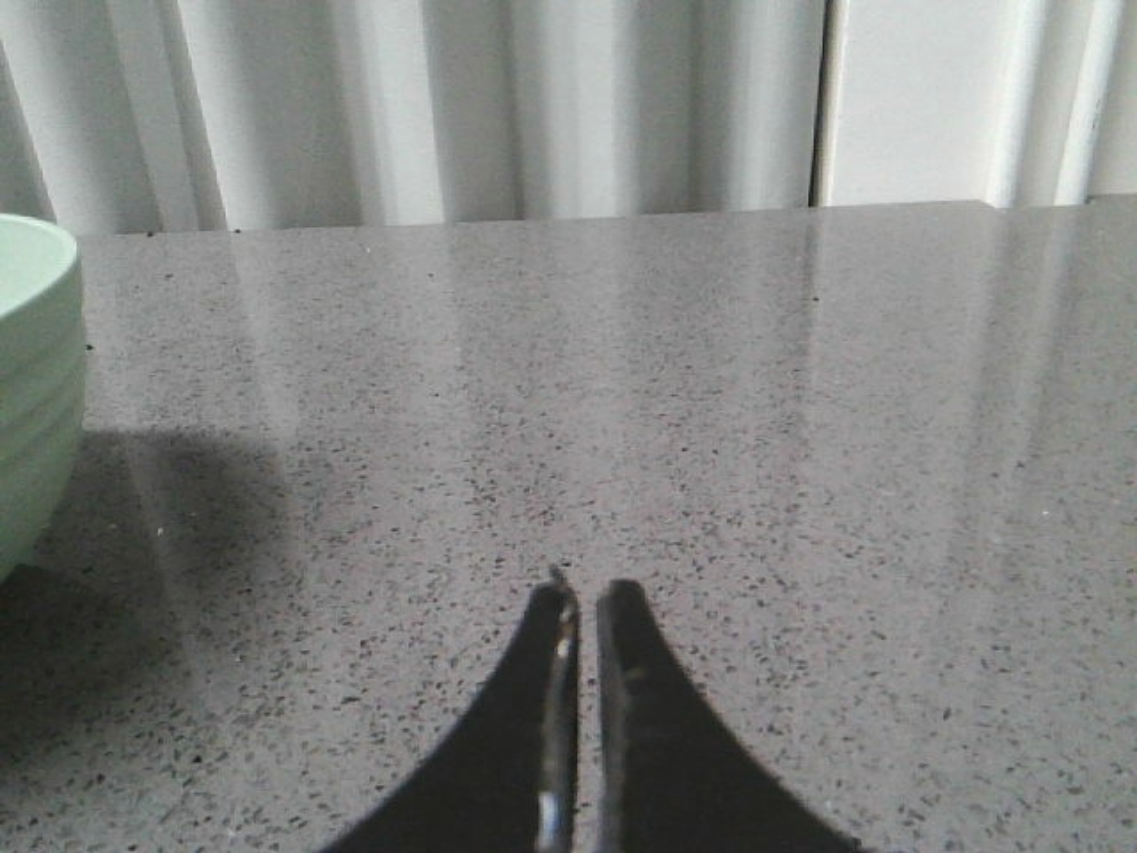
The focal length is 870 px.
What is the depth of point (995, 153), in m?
0.61
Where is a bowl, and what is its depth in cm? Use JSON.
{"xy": [41, 285], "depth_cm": 21.0}
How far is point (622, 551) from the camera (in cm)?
26.6
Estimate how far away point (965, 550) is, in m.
0.26
